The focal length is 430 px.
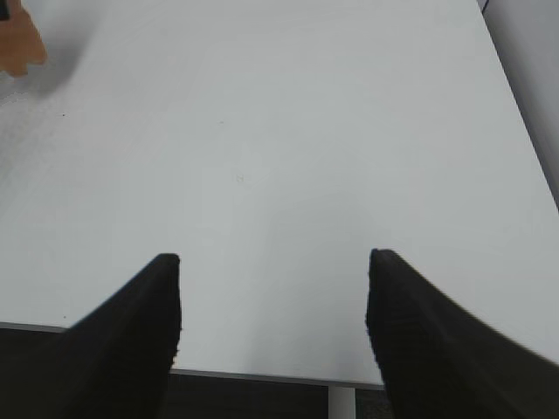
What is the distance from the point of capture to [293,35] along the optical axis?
0.58 m

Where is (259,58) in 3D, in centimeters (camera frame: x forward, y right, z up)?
(54.5, -2.7, 17.2)

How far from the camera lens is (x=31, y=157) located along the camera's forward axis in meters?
0.44

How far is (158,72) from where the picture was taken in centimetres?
52.4

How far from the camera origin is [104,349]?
7.3 centimetres

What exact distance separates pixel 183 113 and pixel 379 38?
283mm

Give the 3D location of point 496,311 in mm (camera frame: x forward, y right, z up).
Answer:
(350, 174, -95)

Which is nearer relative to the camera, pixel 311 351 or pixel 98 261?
pixel 311 351

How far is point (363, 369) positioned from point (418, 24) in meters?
0.47

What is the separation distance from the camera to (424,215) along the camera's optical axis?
0.41 meters

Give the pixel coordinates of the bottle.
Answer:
[20,44]

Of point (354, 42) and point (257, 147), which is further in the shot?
point (354, 42)

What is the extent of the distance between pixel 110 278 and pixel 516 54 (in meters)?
0.56

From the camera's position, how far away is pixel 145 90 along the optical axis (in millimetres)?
504

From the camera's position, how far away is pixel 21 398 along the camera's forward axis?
0.06 m

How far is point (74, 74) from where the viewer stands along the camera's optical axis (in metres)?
0.52

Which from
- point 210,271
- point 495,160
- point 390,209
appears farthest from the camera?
point 495,160

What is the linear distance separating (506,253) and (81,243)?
374mm
